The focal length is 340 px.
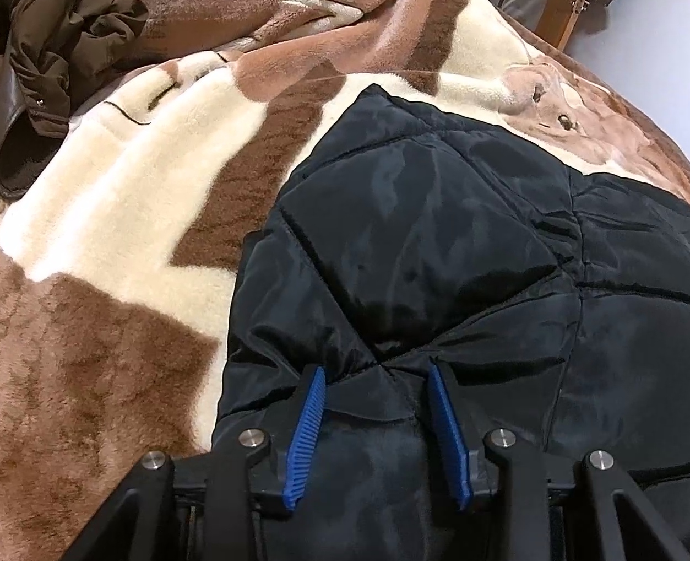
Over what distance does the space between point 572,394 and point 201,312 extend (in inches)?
7.50

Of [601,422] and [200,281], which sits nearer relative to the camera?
[601,422]

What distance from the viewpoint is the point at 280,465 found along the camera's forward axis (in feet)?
0.227

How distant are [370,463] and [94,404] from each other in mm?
147

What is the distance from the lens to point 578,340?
0.411 ft

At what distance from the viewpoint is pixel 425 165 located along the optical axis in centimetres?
14.7

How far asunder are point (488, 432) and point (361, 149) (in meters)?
0.136

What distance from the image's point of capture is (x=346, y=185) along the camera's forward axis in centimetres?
14.6

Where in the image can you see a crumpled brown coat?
(38, 17)

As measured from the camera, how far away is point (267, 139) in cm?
28.3

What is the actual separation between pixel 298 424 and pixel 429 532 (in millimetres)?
55

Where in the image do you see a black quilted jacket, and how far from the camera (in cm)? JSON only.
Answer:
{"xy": [462, 215], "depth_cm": 13.5}

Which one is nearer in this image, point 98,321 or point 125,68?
point 98,321

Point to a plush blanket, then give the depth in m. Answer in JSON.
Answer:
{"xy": [103, 237], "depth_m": 0.191}

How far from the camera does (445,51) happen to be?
42.2cm

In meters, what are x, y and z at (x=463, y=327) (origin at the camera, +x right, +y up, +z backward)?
(0.047, -0.019, -0.130)

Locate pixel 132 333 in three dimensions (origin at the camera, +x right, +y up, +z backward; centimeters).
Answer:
(-12.0, -2.9, -16.3)

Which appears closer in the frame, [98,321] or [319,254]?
[319,254]

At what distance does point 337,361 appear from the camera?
126 mm

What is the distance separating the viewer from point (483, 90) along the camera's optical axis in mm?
398
